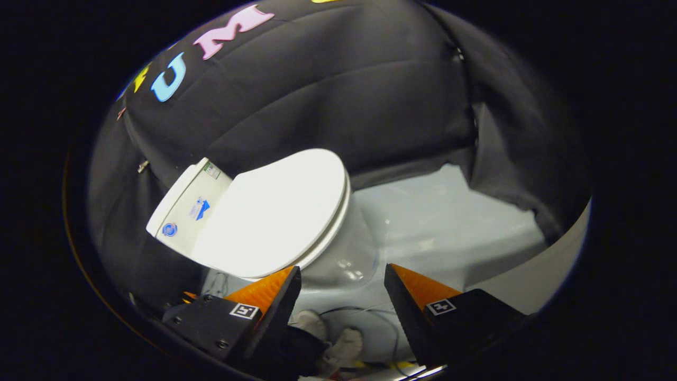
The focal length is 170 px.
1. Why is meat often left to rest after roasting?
Resting lets the juices settle back through the meat so it stays moist when cut.
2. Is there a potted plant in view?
No, there is no potted plant in view.
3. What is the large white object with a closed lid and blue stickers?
It is a toilet.
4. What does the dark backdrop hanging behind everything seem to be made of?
Black fabric
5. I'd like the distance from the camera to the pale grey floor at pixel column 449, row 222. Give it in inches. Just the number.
20.0
